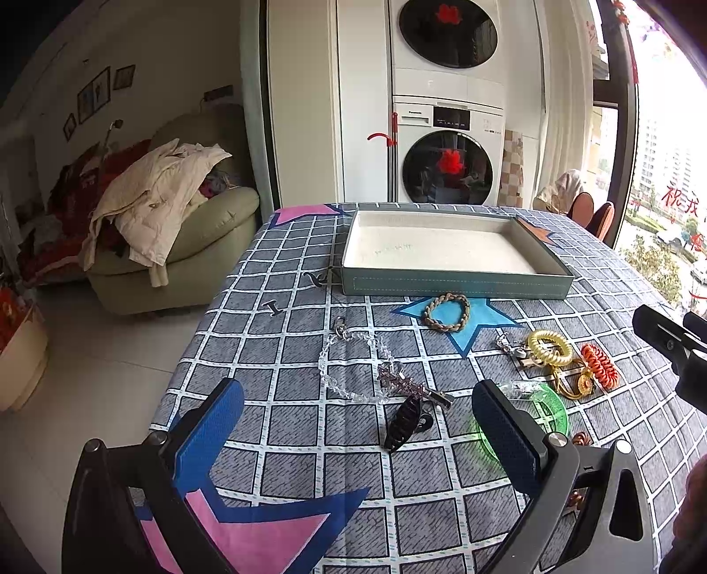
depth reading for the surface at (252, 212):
106.5 centimetres
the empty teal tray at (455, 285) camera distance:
28.3 centimetres
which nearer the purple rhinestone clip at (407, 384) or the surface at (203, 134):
The purple rhinestone clip at (407, 384)
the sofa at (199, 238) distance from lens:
85.4 centimetres
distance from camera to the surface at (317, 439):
17.0 centimetres
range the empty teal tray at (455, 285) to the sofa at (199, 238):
91.2 centimetres
